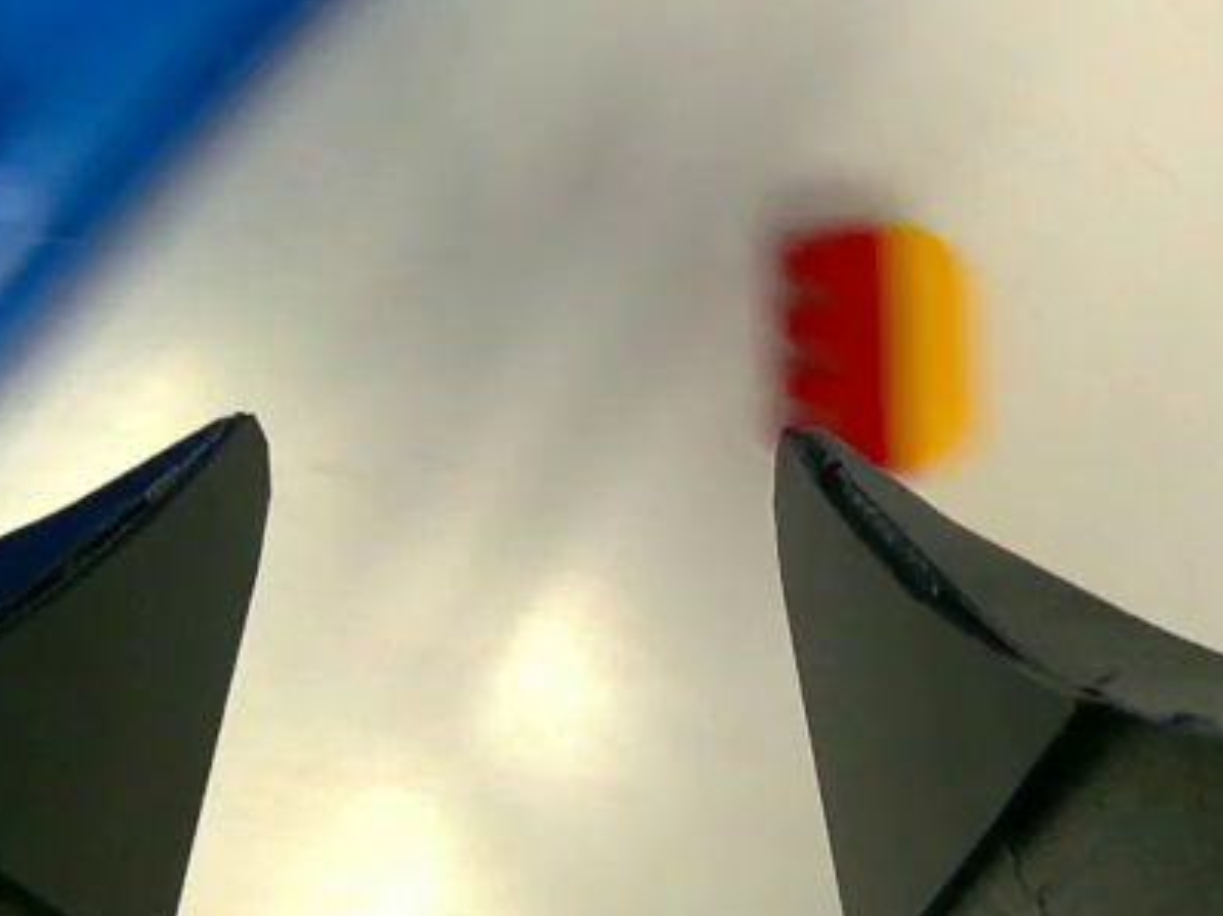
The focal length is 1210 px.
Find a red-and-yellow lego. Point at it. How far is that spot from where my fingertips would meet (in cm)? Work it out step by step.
Where the fingertips would meet: pixel (516, 445), depth ≈ 14.9 cm
Red-and-yellow lego: pixel (877, 348), depth ≈ 29.9 cm
Ahead = object depth - fingertip depth = 29.9 - 14.9 = 15.0 cm
Right of the fingertips ≈ 8.4 cm
Down from the fingertips ≈ -0.6 cm
Straight-line distance = √(ahead² + right² + down²) = √(15.0² + 8.4² + (-0.6)²) = 17.2 cm
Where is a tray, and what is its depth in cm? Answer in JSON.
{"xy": [47, 19], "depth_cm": 29.6}
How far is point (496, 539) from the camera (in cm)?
31.5
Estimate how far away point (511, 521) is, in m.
0.316
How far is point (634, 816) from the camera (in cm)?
32.0
